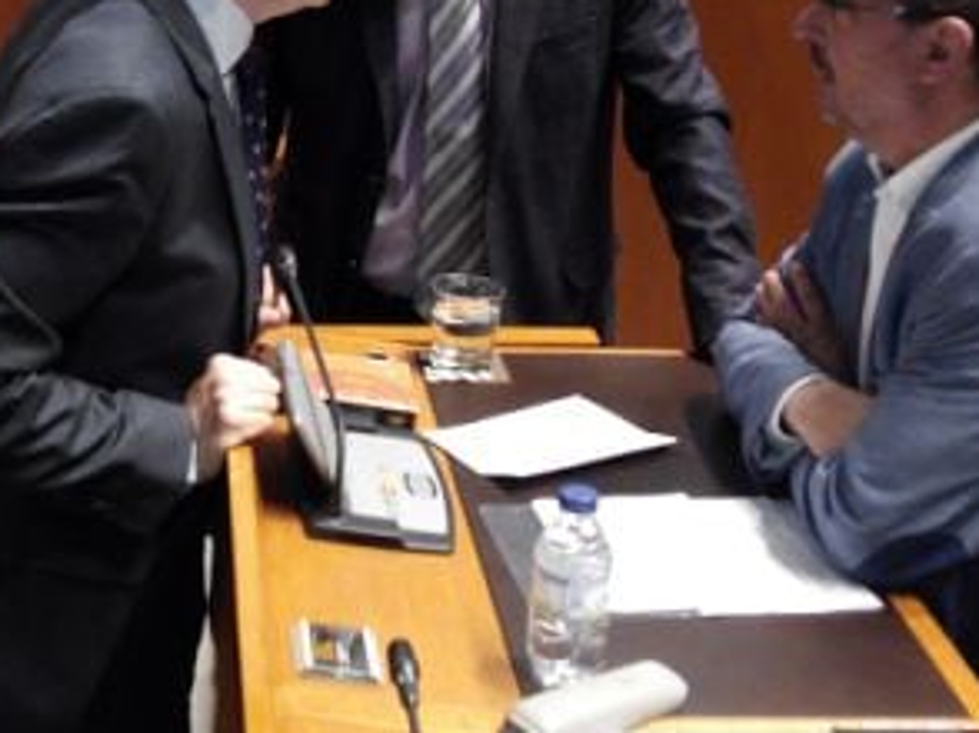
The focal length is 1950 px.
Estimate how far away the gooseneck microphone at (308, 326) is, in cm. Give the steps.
Edges: (277, 246), (334, 408)
Real size across the line of sight ≈ 16.9 cm
Size in the image = √((334 - 277)² + (408 - 246)²) = 172 px
Distance = focal length × real size / size in the image = 1950 × 16.9 / 172 = 191.6 cm
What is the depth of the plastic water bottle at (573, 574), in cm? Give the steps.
Edges: (573, 483), (563, 684)
Real size across the line of sight ≈ 15.7 cm
Size in the image = √((573 - 563)² + (684 - 483)²) = 201 px
Distance = focal length × real size / size in the image = 1950 × 15.7 / 201 = 152.3 cm
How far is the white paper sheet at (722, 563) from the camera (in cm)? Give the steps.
Edges: (609, 593), (877, 595)
Real size across the line of sight ≈ 23.5 cm
Size in the image = √((877 - 609)² + (595 - 593)²) = 268 px
Distance = focal length × real size / size in the image = 1950 × 23.5 / 268 = 171.0 cm
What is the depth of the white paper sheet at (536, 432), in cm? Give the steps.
Edges: (426, 435), (674, 442)
Real size across the line of sight ≈ 24.7 cm
Size in the image = √((674 - 426)² + (442 - 435)²) = 248 px
Distance = focal length × real size / size in the image = 1950 × 24.7 / 248 = 194.2 cm
